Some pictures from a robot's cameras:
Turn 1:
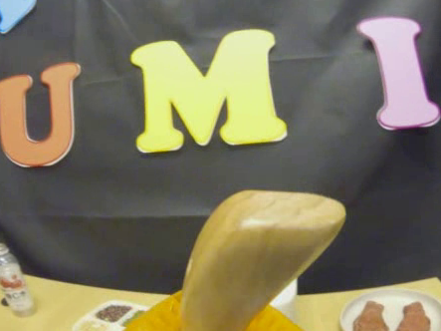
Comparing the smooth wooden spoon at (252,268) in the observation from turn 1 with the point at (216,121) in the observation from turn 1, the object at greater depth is the point at (216,121) in the observation from turn 1.
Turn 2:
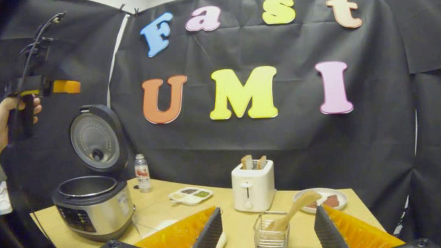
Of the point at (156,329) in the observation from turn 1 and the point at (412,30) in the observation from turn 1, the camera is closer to the point at (156,329) in the observation from turn 1.
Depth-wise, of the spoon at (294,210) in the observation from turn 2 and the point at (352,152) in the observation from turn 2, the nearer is the spoon at (294,210) in the observation from turn 2.
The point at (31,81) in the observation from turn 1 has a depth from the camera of 76.2cm.
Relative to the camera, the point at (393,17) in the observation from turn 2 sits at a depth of 65.9cm.
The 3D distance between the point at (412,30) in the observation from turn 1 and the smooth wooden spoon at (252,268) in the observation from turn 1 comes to 81.7cm.
